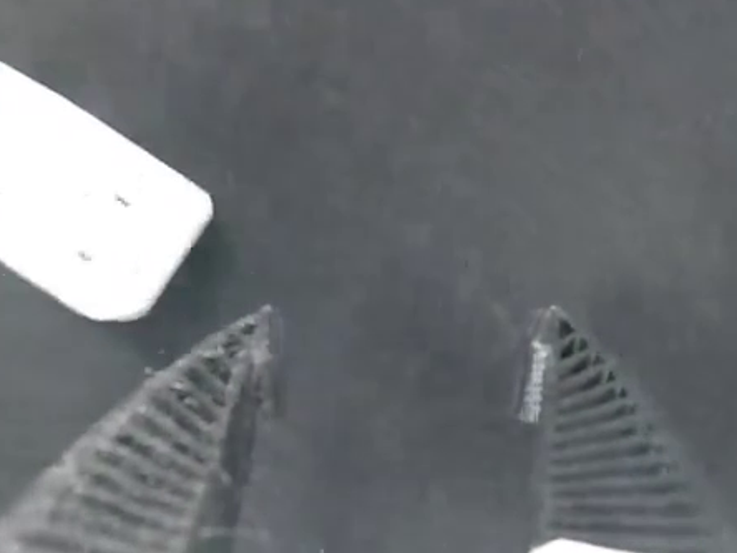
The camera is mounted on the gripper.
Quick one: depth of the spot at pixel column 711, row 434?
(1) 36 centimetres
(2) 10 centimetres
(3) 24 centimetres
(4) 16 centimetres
4
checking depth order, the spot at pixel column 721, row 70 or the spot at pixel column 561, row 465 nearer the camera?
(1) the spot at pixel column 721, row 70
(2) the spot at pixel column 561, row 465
2
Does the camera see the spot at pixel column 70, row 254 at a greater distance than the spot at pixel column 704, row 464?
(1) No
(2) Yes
1
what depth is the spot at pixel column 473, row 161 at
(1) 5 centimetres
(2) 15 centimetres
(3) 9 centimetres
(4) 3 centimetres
2
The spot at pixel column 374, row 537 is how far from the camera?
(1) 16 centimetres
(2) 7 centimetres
1
